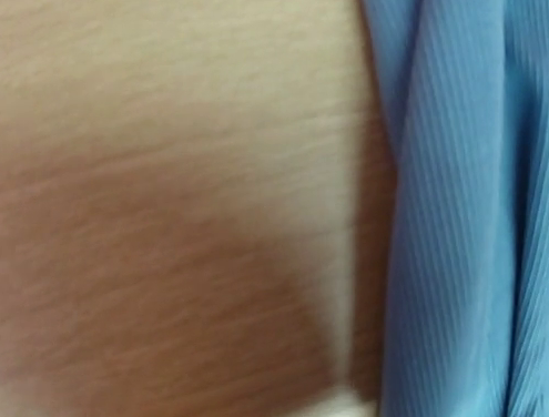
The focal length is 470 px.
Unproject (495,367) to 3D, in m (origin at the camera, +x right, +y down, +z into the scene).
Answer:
(0.059, 0.044, 0.111)

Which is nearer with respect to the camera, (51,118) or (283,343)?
(51,118)

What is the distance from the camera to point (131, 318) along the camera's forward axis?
0.298 ft

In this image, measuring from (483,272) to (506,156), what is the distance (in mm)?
28

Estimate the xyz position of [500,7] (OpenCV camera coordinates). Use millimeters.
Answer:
(48, -45, 86)

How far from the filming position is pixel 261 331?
98 millimetres

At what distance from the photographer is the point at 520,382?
111 millimetres

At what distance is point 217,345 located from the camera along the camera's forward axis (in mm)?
96

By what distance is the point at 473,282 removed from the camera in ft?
0.317

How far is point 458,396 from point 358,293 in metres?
0.037

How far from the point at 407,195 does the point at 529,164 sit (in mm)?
36

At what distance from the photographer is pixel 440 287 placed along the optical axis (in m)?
0.096

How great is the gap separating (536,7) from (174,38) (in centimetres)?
8.3

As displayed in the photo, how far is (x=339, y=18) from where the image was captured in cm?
9.0

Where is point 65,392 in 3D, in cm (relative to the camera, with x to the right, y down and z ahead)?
(-4.8, 4.0, 8.9)

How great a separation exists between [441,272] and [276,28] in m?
0.061

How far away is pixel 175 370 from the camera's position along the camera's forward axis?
0.095m

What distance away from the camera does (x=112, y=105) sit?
0.082 m

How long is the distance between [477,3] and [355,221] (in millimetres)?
55
